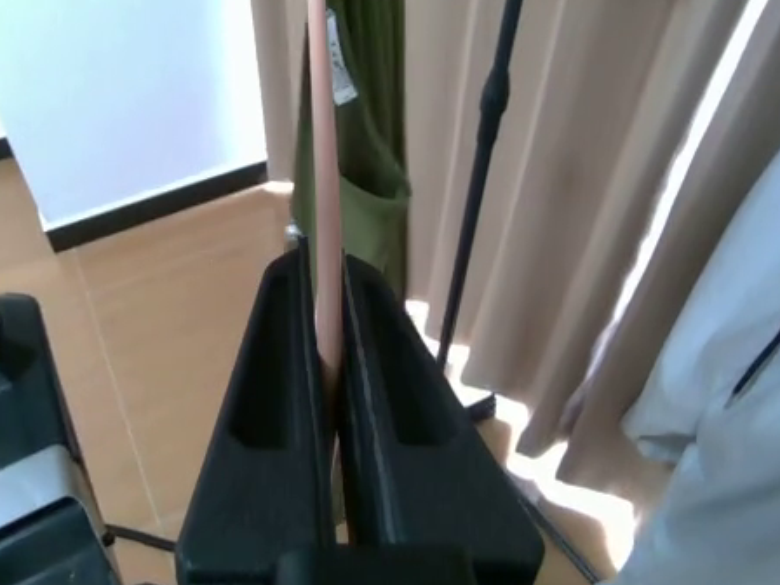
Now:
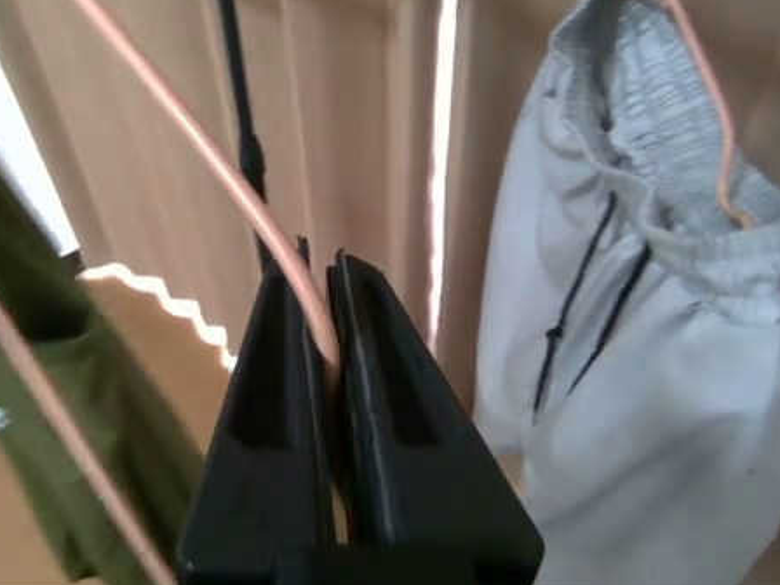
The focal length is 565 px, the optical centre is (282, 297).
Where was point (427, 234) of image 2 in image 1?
[648, 212]
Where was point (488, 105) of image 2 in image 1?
[779, 84]
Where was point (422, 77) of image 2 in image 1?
[708, 42]
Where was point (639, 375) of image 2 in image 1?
out of view
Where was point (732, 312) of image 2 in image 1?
out of view
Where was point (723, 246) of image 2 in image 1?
out of view
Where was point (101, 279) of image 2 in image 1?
[279, 193]
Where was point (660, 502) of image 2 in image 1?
out of view
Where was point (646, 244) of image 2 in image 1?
out of view
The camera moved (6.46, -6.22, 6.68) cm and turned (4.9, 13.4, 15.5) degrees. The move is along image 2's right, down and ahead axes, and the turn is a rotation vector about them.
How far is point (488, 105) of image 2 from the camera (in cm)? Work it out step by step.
In image 1: (779, 84)
Lens distortion: too large to triangulate
Depth ~ 60.0 cm
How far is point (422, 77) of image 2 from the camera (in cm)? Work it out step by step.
In image 1: (708, 42)
Lens distortion: too large to triangulate
Depth ~ 62.5 cm
